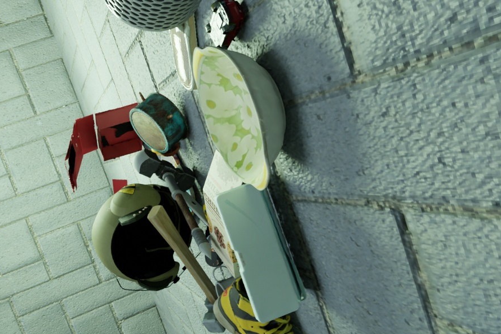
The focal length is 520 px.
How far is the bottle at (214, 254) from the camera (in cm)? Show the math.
Edge pixels: (207, 236), (220, 265)
True size ≈ 7.2 cm
Apparent size = √((220 − 207)² + (265 − 236)²) = 32 px
Distance from the camera = focal length × true size / apparent size = 520 × 7.2 / 32 = 117.0 cm
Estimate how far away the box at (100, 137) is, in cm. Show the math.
Edge pixels: (64, 158), (140, 139)
True size ≈ 22.6 cm
Apparent size = √((140 − 64)² + (158 − 139)²) = 78 px
Distance from the camera = focal length × true size / apparent size = 520 × 22.6 / 78 = 150.7 cm
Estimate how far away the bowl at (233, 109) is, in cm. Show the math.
Edge pixels: (217, 47), (262, 189)
True size ≈ 20.1 cm
Apparent size = √((262 − 217)² + (189 − 47)²) = 149 px
Distance from the camera = focal length × true size / apparent size = 520 × 20.1 / 149 = 70.1 cm
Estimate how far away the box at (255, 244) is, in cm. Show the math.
Edge pixels: (237, 186), (283, 316)
True size ≈ 20.2 cm
Apparent size = √((283 − 237)² + (316 − 186)²) = 138 px
Distance from the camera = focal length × true size / apparent size = 520 × 20.2 / 138 = 76.1 cm
